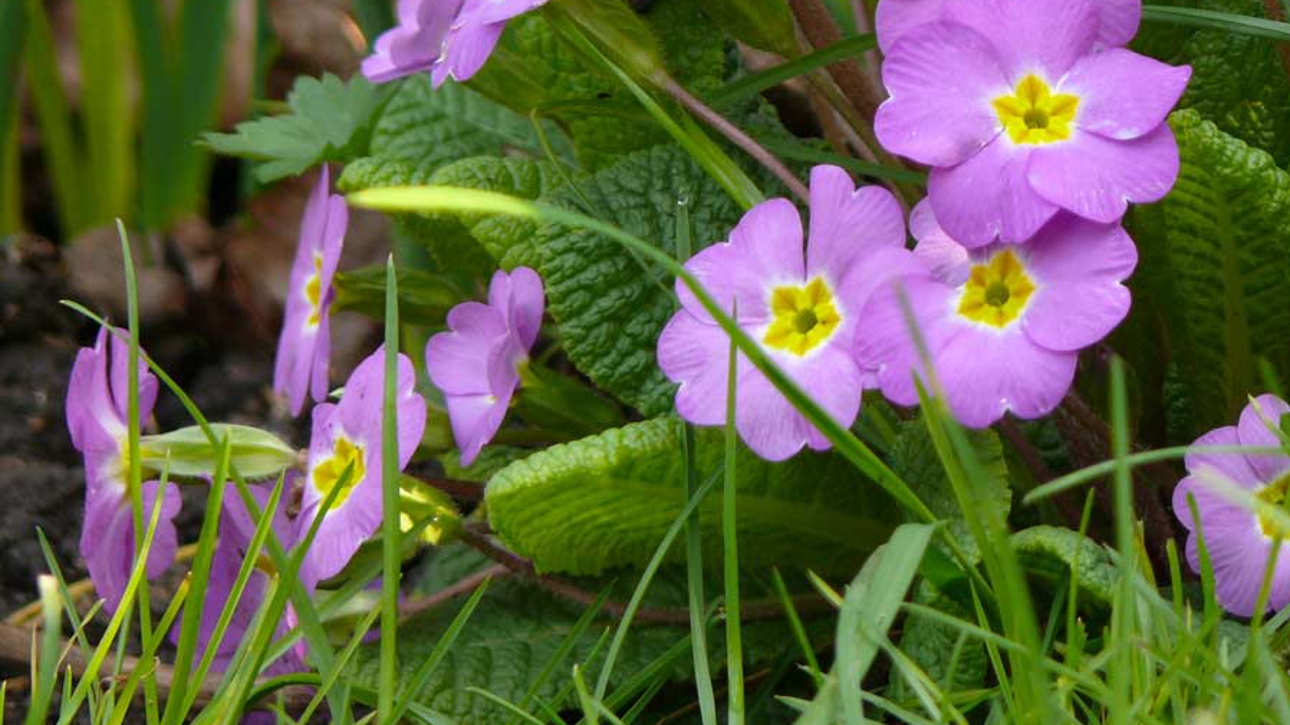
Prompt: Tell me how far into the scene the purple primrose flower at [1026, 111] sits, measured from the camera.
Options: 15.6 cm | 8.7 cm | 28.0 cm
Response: 28.0 cm

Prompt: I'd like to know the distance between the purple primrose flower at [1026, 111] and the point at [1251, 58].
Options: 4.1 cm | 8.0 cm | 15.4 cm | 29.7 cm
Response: 4.1 cm

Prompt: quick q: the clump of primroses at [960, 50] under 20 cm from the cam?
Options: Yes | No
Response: No

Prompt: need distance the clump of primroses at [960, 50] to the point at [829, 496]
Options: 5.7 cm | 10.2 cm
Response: 5.7 cm

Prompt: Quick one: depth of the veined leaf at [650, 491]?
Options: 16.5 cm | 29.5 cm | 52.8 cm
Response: 29.5 cm

